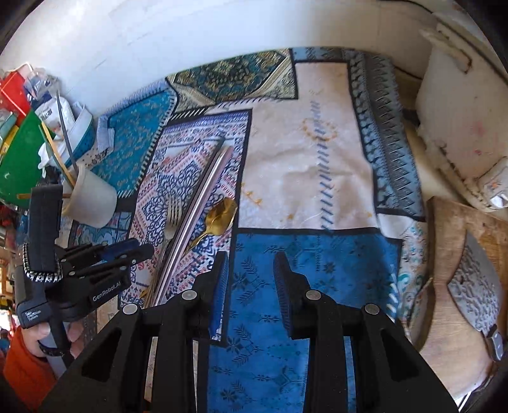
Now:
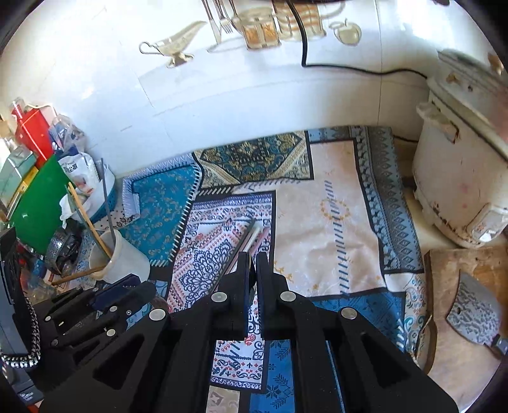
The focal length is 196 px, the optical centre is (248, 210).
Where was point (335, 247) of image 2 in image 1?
[317, 171]
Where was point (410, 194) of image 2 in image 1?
[412, 129]
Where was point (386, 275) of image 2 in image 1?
[380, 215]
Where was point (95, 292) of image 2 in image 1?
moved
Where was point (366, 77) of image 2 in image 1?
[362, 1]
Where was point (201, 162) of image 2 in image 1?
[175, 86]
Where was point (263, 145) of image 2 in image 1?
[241, 63]
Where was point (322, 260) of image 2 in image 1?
[300, 185]
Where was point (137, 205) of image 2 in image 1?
[111, 139]
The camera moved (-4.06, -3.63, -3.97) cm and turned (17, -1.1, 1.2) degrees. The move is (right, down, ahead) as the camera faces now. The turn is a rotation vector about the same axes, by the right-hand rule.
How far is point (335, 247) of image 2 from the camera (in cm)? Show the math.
Match in image 1: (317, 171)
Lens distortion: too large to triangulate
Depth by eye ~ 26.7 cm
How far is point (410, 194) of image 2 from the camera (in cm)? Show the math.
Match in image 1: (412, 129)
Lens distortion: too large to triangulate
Depth by eye ~ 27.1 cm
